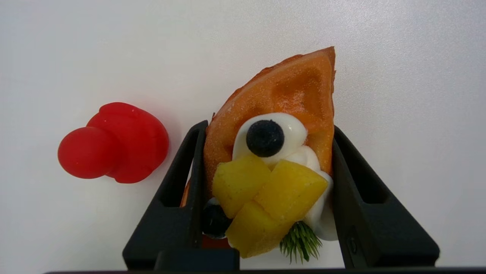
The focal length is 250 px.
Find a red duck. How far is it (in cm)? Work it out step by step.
Position in the image: (113, 148)
Opposite edges: (80, 177), (154, 117)
Span in the image = √((154 − 80)² + (177 − 117)²) = 95 px
Physical span ≈ 4.6 cm
Depth = focal length × physical span / span in the image = 250 × 4.6 / 95 = 12.1 cm
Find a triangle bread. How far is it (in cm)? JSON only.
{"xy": [283, 114], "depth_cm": 9.8}
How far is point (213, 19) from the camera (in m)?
0.135
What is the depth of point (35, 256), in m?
0.181
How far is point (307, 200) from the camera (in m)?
0.091
